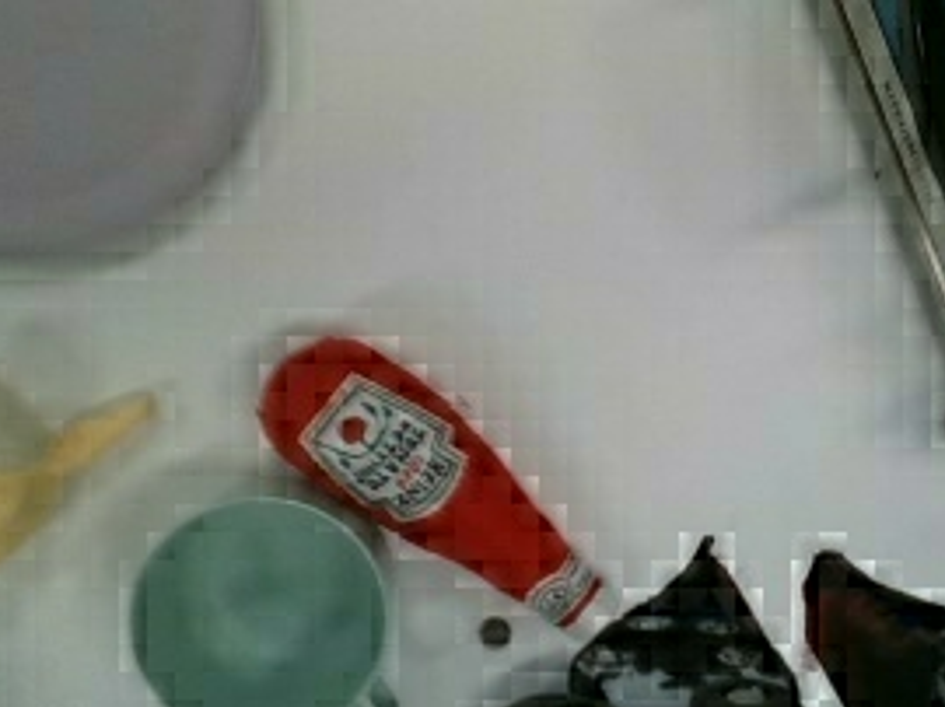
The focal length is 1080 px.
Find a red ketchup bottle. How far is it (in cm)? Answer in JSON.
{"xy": [414, 474], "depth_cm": 44.3}
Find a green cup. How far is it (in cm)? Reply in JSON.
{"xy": [257, 614], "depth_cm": 46.2}
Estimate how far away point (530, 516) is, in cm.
45.5
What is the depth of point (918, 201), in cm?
46.0
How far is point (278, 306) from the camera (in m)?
0.465
